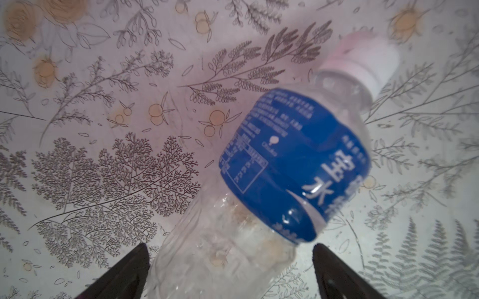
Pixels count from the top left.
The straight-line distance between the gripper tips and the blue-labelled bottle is 0.06 m.
